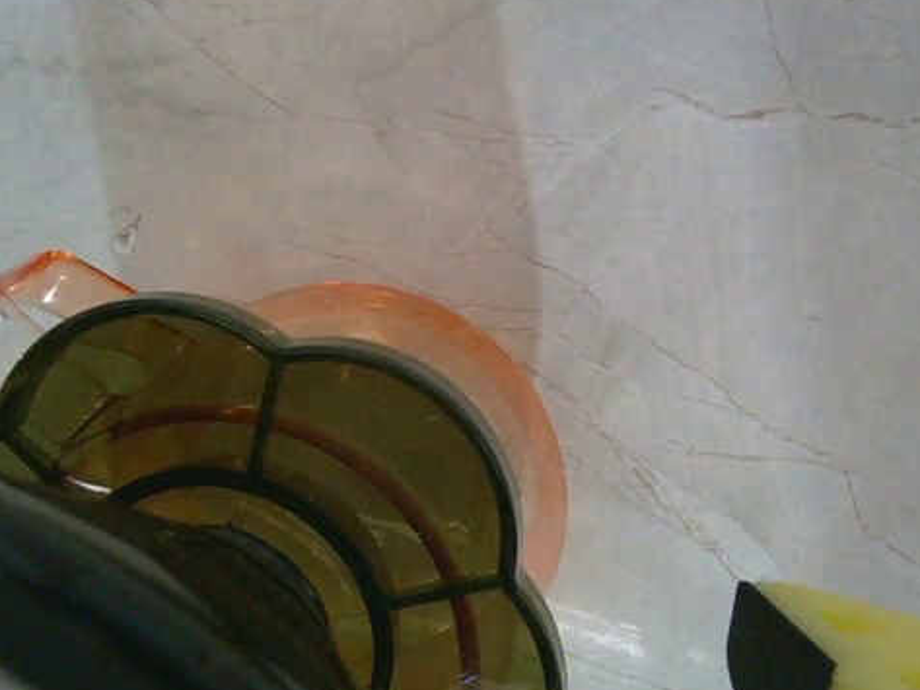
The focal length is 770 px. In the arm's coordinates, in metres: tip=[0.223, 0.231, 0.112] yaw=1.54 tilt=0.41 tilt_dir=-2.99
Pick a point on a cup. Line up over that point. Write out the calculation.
Cup: at (495, 378)
Where the gripper would land: (472, 593)
Offset right in the picture: about -0.001 m
Offset up in the picture: about 0.018 m
Picture right, in the arm's axes = (cos(yaw), sin(yaw)) = (cos(1.54), sin(1.54)) = (0.031, 1.000)
Picture up, in the arm's axes = (-sin(yaw), cos(yaw)) = (-1.000, 0.031)
Move = offset right * picture right + offset up * picture up = -0.001 * (0.031, 1.000) + 0.018 * (-1.000, 0.031) = (-0.018, 0.000) m
Target = tip + move = (0.223, 0.231) + (-0.018, 0.000) = (0.205, 0.231) m
Length of the move = sqrt((-0.018)^2 + 0.000^2) = 0.018 m
Lined up before the move (within 0.02 m)? 0.018 < 0.02, so yes
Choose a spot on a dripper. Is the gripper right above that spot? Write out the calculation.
Dripper: at (331, 449)
Where the gripper would land: (472, 593)
Offset right in the picture: about -0.019 m
Offset up in the picture: about 0.019 m
Picture right, in the arm's axes = (cos(yaw), sin(yaw)) = (cos(1.54), sin(1.54)) = (0.031, 1.000)
Picture up, in the arm's axes = (-sin(yaw), cos(yaw)) = (-1.000, 0.031)
Move = offset right * picture right + offset up * picture up = -0.019 * (0.031, 1.000) + 0.019 * (-1.000, 0.031) = (-0.020, -0.018) m
Target = tip + move = (0.223, 0.231) + (-0.020, -0.018) = (0.203, 0.213) m
Length of the move = sqrt((-0.020)^2 + (-0.018)^2) = 0.027 m
Lined up (within 0.02 m)? 0.027 >= 0.02, so no
